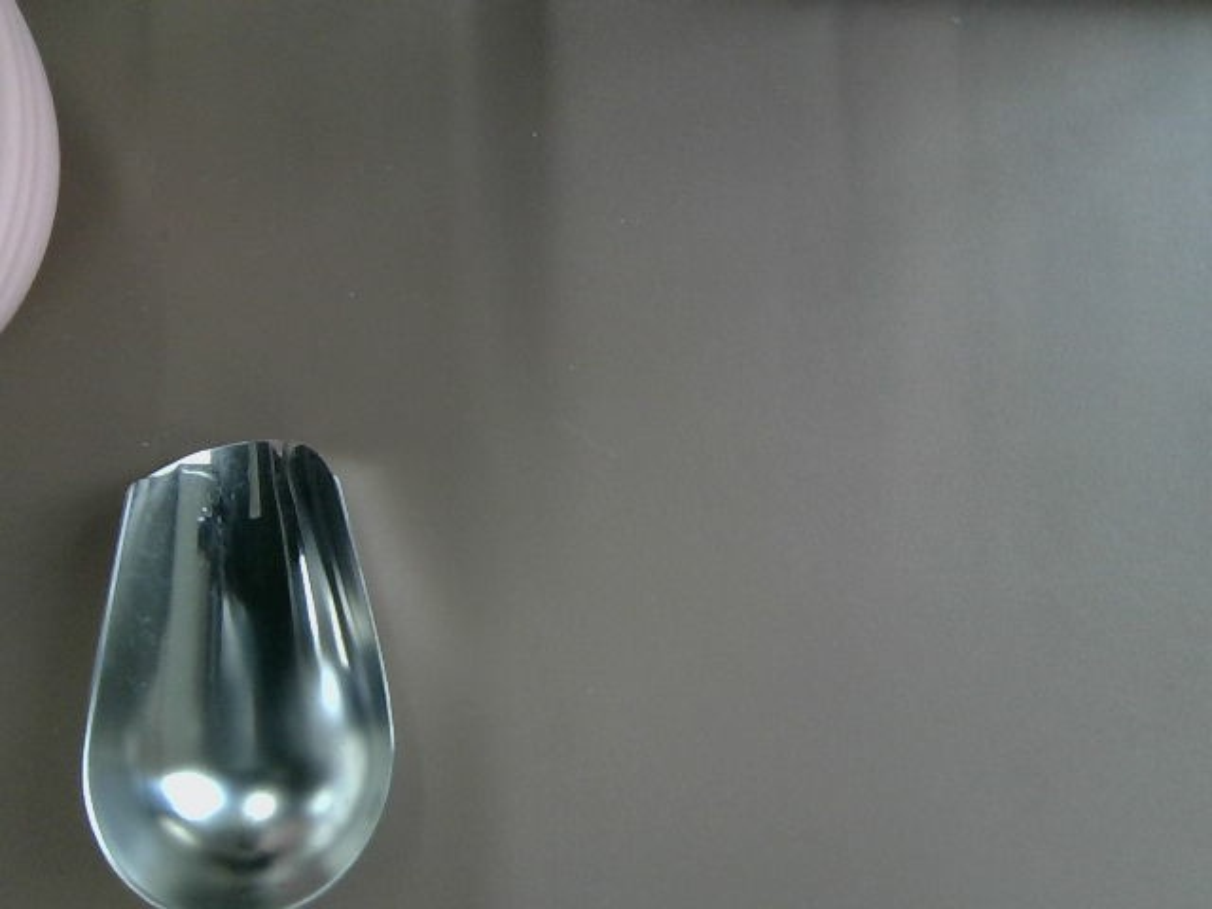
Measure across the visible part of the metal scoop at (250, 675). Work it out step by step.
Actual size ≈ 9.1 cm
Edge pixels: (93, 675), (385, 675)
Size in pixels = 385 − 93 = 292 px
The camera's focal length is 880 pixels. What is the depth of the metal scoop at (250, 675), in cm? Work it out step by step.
Distance from the camera = focal length × actual size ÷ size in pixels = 880 × 9.1 ÷ 292 = 27.4 cm
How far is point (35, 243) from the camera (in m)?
0.249
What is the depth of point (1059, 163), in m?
0.298
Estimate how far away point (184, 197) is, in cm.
29.7
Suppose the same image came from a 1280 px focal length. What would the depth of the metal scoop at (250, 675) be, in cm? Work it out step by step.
Distance from the camera = focal length × actual size ÷ size in pixels = 1280 × 9.1 ÷ 292 = 39.9 cm
